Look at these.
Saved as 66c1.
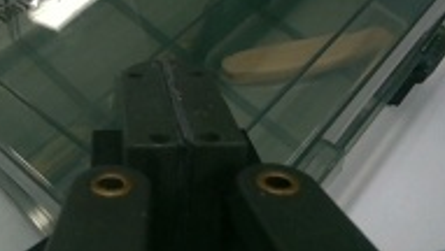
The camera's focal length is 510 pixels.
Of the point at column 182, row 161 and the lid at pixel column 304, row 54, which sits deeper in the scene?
The lid at pixel column 304, row 54, it's more distant.
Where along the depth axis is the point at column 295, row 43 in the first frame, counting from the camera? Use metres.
Looks like 0.238 metres.
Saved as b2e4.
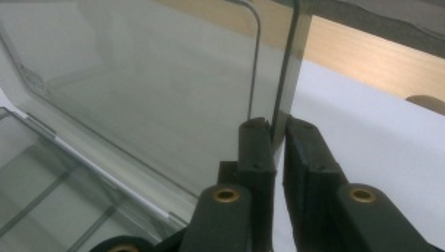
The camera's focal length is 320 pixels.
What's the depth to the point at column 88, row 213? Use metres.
Approximately 0.215 metres.
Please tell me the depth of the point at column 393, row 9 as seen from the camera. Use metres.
Its depth is about 1.373 metres.
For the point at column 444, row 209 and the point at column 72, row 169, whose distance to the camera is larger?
The point at column 72, row 169 is further.
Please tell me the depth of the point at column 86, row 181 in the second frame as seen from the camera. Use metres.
Roughly 0.230 metres from the viewpoint.
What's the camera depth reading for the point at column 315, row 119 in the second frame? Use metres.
It's roughly 0.246 metres from the lens.
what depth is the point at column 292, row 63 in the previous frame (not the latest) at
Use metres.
Its depth is about 0.230 metres.
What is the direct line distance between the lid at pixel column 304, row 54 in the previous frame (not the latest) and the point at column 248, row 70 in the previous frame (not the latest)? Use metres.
Just about 0.030 metres.
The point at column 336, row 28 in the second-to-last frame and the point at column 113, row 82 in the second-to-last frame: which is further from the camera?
It's the point at column 336, row 28 in the second-to-last frame.
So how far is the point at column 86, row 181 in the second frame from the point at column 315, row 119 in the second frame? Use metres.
About 0.174 metres.
